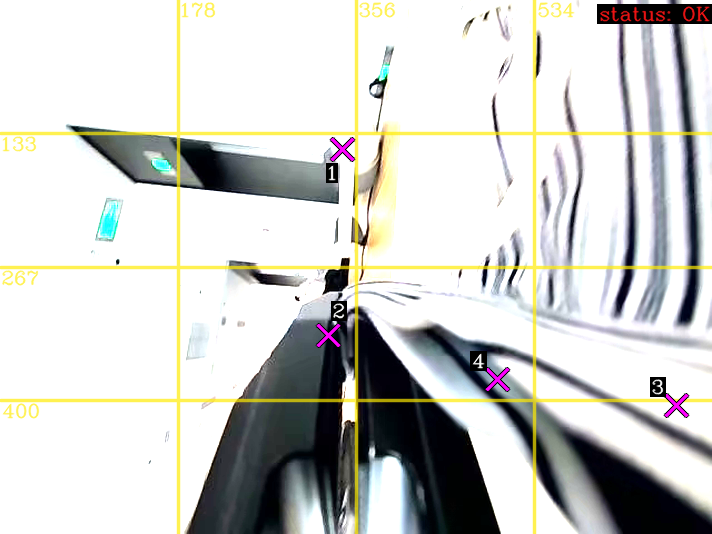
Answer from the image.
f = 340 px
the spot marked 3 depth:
0.078 m
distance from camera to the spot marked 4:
0.073 m
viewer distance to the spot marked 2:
0.073 m
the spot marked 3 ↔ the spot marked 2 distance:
0.083 m
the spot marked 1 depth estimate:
0.607 m
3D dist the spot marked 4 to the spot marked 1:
0.599 m
